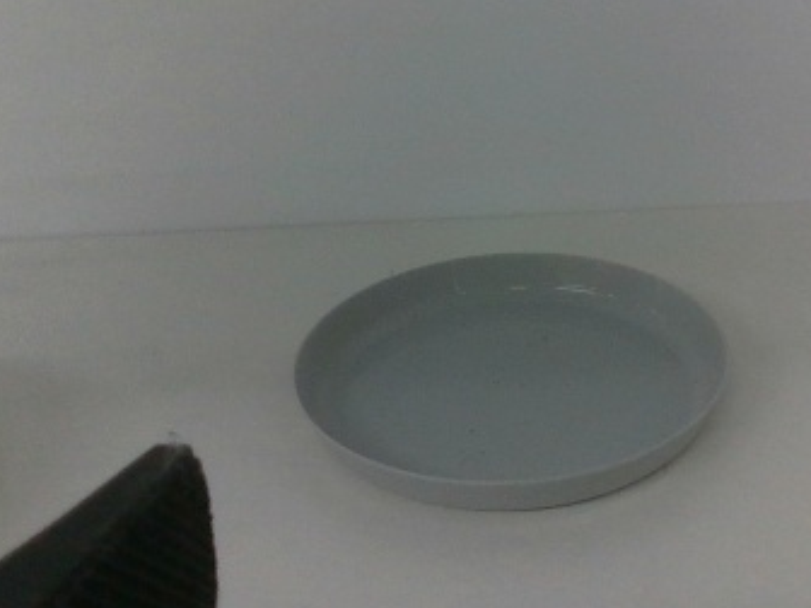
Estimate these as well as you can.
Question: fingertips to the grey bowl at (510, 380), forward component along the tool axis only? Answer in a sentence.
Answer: In the gripper's forward direction, the gap from the tips to the grey bowl measures 33.3 centimeters.

